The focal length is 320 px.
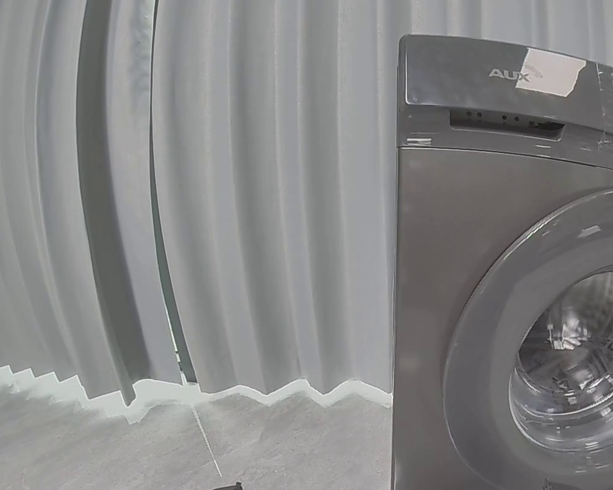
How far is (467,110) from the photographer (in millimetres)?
283

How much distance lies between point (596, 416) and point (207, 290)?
42.77 inches

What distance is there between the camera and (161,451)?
2.670 feet

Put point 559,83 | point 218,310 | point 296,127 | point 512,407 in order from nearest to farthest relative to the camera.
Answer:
point 559,83 < point 512,407 < point 296,127 < point 218,310

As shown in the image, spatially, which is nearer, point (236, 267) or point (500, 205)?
point (500, 205)

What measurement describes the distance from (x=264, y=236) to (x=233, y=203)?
0.131 metres

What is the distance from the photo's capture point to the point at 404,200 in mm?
326

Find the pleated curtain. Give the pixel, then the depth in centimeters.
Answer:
(289, 106), 87.7 centimeters

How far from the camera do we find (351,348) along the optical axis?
3.203ft

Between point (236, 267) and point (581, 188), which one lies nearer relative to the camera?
point (581, 188)

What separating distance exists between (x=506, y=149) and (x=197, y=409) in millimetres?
1157

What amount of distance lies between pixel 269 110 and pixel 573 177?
0.805m

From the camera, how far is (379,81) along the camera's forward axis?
31.44 inches

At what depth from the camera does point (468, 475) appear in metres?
0.352

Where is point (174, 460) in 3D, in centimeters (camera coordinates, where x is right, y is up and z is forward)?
(-42.1, -58.7, 77.3)

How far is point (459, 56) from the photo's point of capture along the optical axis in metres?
0.285

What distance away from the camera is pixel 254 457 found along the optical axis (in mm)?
763

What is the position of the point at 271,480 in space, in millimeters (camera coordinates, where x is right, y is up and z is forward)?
(-119, -583, 670)
